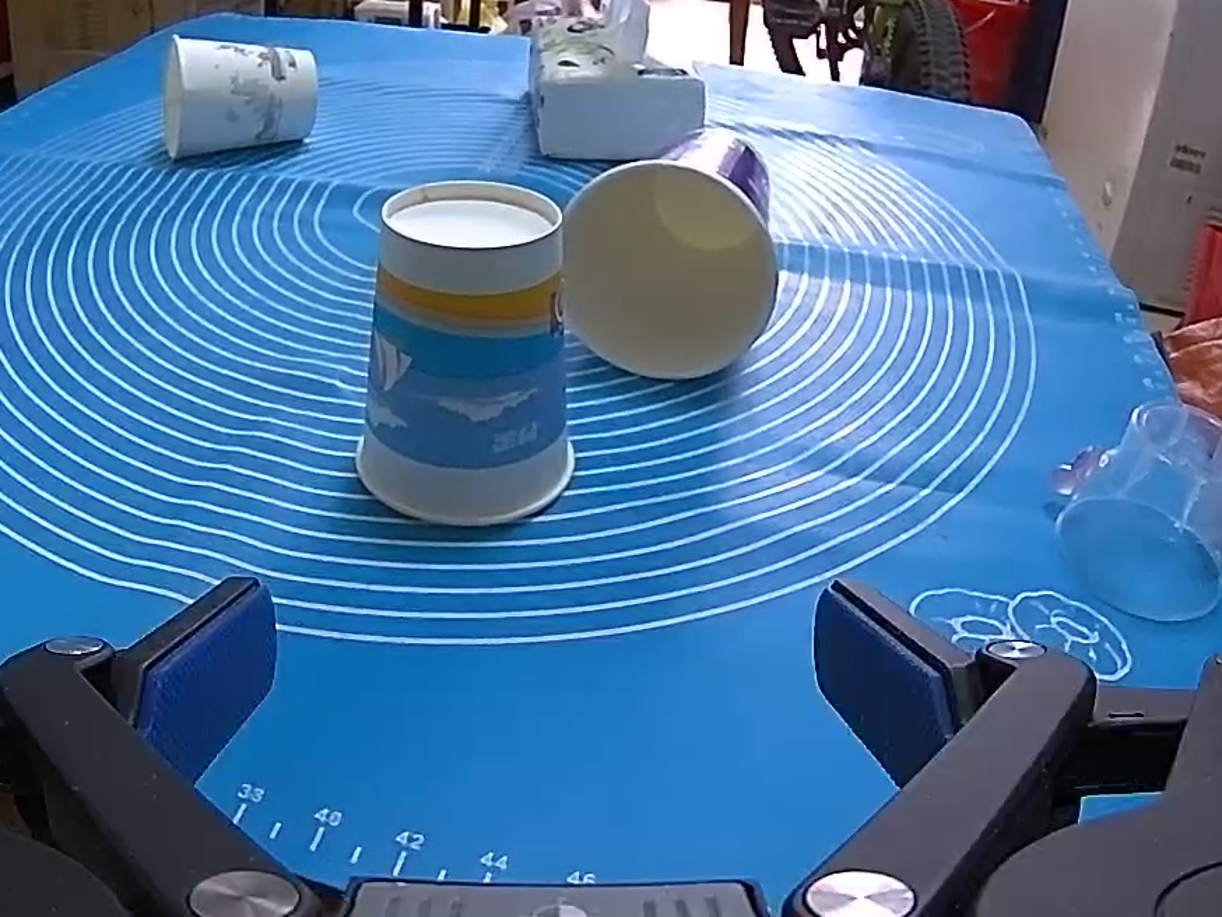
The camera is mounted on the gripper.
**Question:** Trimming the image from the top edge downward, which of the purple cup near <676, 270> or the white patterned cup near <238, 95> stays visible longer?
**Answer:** the purple cup

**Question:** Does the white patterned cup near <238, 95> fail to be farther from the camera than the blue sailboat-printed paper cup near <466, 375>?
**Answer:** no

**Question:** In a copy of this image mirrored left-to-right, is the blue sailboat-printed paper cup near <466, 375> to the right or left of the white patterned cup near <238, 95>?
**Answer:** left

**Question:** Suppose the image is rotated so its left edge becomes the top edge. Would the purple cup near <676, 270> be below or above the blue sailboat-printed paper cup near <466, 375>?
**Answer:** below

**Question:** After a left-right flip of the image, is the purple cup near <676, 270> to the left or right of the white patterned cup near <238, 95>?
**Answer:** left

